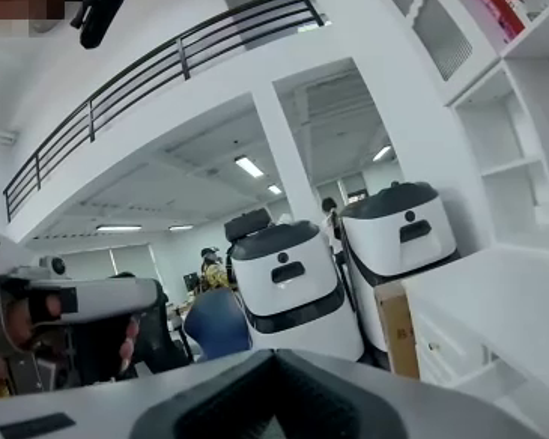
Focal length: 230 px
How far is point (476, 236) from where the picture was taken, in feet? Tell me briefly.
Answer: The depth of point (476, 236) is 3.1 feet.
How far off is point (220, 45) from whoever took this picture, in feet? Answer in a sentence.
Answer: The distance from the camera to point (220, 45) comes out to 7.3 feet.
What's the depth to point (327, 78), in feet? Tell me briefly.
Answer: The depth of point (327, 78) is 6.8 feet.
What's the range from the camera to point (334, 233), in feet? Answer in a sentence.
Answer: From the viewpoint of this photo, point (334, 233) is 5.0 feet away.
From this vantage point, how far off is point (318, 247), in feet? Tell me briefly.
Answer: The distance from the camera to point (318, 247) is 3.6 feet.
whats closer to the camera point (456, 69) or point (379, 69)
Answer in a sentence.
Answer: Of point (456, 69) and point (379, 69), the shallower in depth is point (456, 69).
